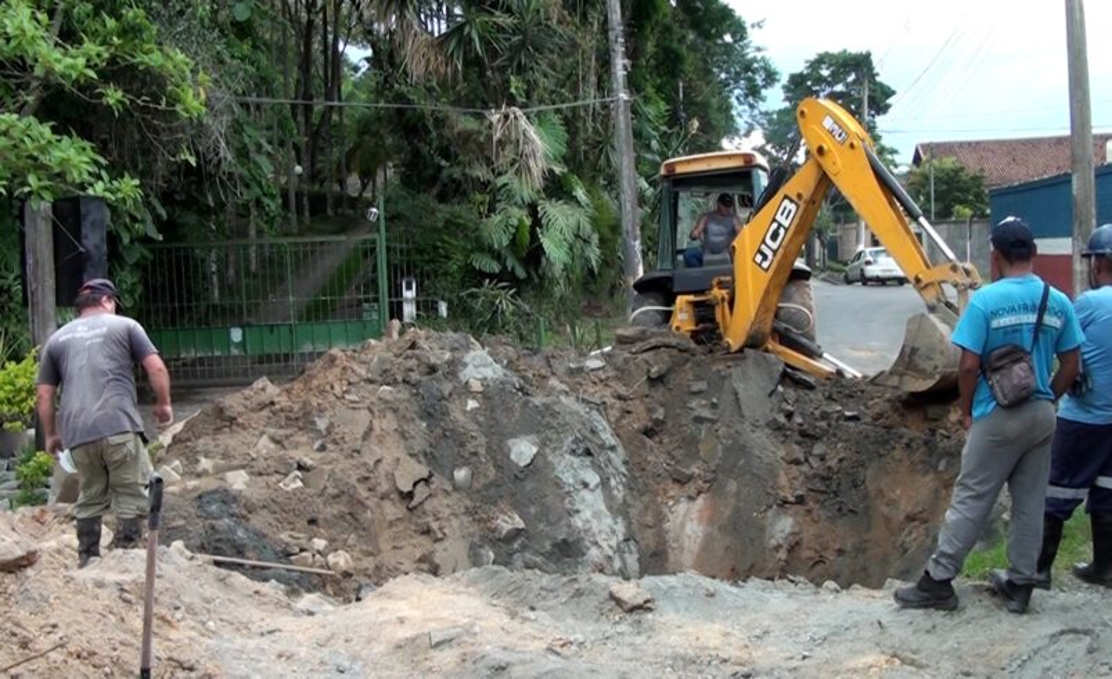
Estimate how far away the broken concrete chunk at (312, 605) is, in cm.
689.1
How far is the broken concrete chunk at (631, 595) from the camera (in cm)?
608.6
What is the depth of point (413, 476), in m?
9.113
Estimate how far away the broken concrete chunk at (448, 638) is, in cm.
564.8
